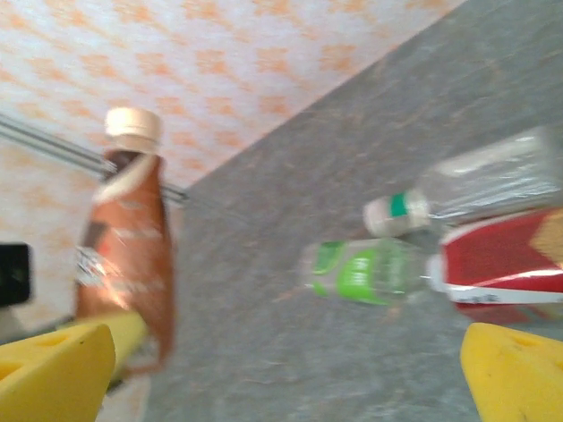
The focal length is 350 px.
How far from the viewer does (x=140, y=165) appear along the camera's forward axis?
0.726 ft

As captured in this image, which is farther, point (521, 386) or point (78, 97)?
point (78, 97)

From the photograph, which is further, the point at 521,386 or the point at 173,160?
the point at 173,160

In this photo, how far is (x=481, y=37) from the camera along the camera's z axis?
0.37 meters

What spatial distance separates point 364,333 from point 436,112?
0.821ft

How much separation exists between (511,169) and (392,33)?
0.960 ft

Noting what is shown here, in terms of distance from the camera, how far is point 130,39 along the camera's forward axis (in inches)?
19.90

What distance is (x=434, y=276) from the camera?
275 mm

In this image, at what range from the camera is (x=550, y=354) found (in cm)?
7.2

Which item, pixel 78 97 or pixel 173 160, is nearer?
pixel 78 97

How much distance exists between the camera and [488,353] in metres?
0.08

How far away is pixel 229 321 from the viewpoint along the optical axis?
54.3 cm

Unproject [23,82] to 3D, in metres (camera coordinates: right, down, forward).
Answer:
(-0.447, -0.223, 0.606)

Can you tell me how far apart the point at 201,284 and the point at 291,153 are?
0.963 feet

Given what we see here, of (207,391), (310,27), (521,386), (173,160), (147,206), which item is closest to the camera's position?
(521,386)

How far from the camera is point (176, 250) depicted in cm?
79.2

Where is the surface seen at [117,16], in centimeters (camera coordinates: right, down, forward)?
(-22.3, -26.5, 47.2)

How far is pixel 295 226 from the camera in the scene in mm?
499

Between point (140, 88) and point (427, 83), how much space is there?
459mm

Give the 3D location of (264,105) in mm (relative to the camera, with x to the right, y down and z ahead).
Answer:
(-29, -183, 602)

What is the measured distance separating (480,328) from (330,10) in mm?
450

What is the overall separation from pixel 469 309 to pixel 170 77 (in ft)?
1.75

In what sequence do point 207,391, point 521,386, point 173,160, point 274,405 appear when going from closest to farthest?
point 521,386
point 274,405
point 207,391
point 173,160
